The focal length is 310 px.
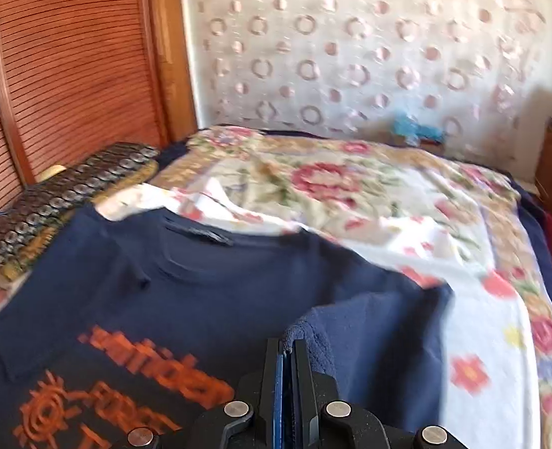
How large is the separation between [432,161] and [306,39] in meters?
1.157

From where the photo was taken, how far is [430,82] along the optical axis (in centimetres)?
153.7

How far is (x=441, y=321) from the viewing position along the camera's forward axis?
0.656ft

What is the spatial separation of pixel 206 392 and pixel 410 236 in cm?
55.4

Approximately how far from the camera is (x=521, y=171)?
148.8 centimetres

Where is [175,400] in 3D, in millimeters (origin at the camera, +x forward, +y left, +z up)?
(177, 70, -116)

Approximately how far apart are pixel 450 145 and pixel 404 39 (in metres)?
0.698

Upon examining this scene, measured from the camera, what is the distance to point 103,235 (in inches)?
13.93

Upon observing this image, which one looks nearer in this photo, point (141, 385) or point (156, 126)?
point (141, 385)

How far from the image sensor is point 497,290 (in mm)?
228

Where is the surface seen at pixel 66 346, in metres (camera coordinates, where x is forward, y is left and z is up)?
(0.215, 0.191, -0.101)

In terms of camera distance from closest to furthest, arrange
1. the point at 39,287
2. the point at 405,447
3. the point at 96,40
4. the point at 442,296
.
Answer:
the point at 405,447 < the point at 442,296 < the point at 39,287 < the point at 96,40

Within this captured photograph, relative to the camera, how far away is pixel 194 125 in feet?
7.508

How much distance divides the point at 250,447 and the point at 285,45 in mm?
2091

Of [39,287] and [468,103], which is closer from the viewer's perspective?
[39,287]

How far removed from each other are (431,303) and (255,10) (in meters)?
2.104

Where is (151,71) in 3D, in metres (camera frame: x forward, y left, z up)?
(1.169, 0.542, 0.693)

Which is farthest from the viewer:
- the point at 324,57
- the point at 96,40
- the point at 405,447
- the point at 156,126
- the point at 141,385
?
the point at 324,57

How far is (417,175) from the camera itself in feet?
3.396

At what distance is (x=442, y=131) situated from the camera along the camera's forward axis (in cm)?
163.1

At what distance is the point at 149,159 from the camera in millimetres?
468

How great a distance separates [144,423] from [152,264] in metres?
0.170
